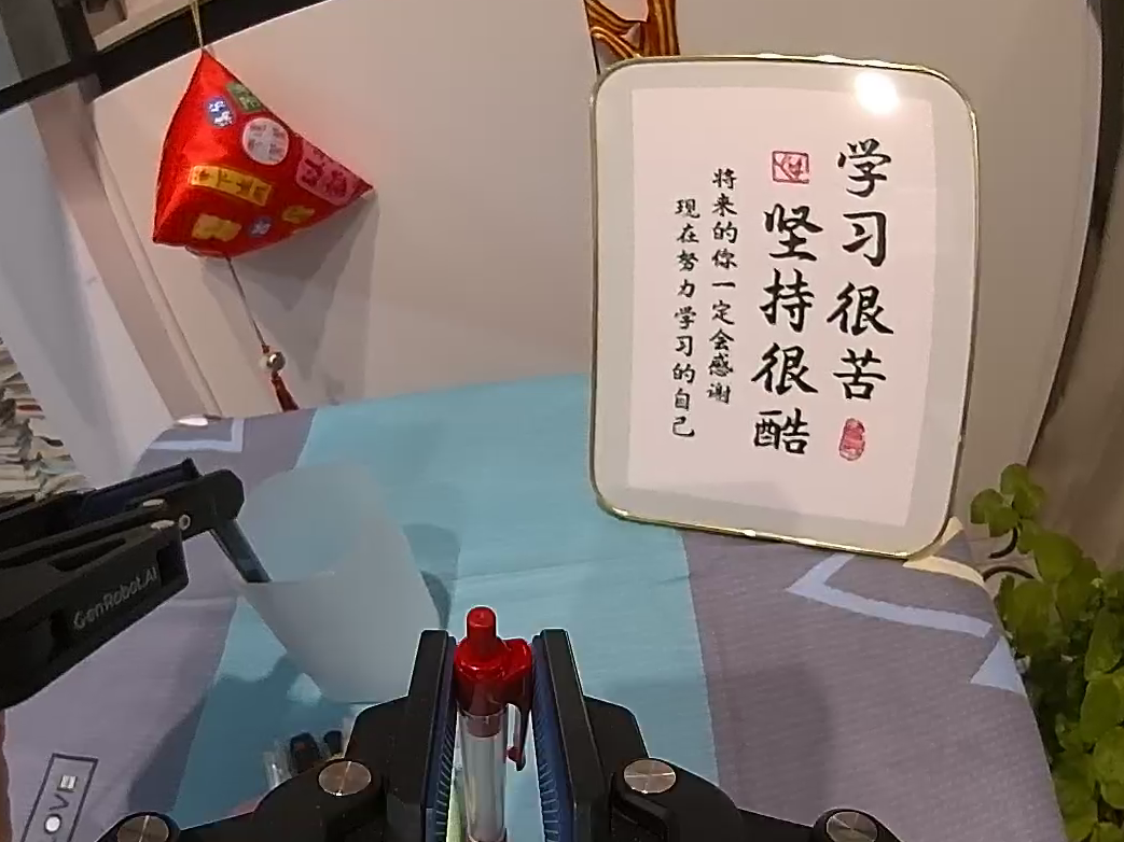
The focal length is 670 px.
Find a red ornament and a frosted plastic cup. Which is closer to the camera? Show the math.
Red ornament: pixel (241, 182), depth: about 48.1 cm
Frosted plastic cup: pixel (349, 605), depth: about 25.4 cm
Compare the depths: 25.4 < 48.1
Answer: frosted plastic cup
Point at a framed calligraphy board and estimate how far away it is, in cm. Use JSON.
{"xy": [787, 211], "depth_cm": 27.1}
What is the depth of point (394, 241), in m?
0.63
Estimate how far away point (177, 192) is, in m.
0.45
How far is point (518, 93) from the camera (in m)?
0.51
